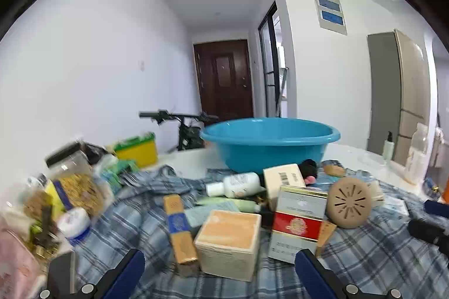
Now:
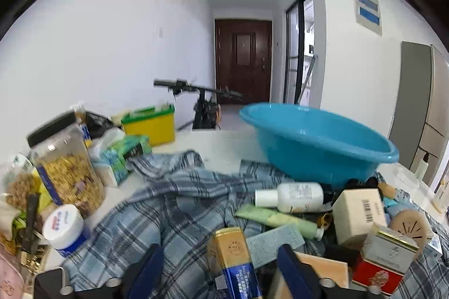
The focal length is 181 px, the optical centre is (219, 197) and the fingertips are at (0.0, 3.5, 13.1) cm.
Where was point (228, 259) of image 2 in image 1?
[169, 211]
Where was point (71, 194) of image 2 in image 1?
[80, 201]
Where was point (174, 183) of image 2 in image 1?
[150, 186]
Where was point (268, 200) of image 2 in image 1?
[217, 189]
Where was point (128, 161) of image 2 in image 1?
[120, 177]
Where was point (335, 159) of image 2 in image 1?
[276, 151]
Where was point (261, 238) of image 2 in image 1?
[202, 208]
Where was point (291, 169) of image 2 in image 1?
[242, 169]
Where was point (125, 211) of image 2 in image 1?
[118, 205]
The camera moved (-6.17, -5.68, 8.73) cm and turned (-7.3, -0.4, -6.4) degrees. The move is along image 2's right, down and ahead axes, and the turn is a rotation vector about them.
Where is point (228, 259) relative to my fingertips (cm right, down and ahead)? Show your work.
Match in image 1: (169, 211)
Lens distortion: small
With the camera's turn undone = (169, 211) rotated by (7.3, 0.4, 6.4) degrees = (170, 182)
Parallax in y = 182 - 259 = -77 px
Pixels from centre = 182 - 197 = -15 px
Depth = (focal length * move down - pixels from centre * move ahead) / parallax = (181 * (-5.68) - (-15) * 8.73) / (-77) = (-1028.08 - (-130.95)) / (-77) = -897.13 / (-77) = 11.7 cm
Right of the camera: about 0.6 cm
Down from the camera: about 4.2 cm
Offset = (right, down, depth) - fingertips = (0.6, 4.2, 11.7) - (0.0, 3.5, 13.1) = (0.6, 0.7, -1.4) cm
Between the fingers? yes
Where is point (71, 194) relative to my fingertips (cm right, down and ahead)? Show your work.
Match in image 1: (80, 201)
Lens distortion: too large to triangulate
Depth: about 20.5 cm
Right of the camera: about -22.4 cm
Down from the camera: about -0.4 cm
Offset = (right, down, depth) - fingertips = (-22.4, -0.4, 20.5) - (0.0, 3.5, 13.1) = (-22.4, -3.9, 7.4) cm
Between the fingers? no
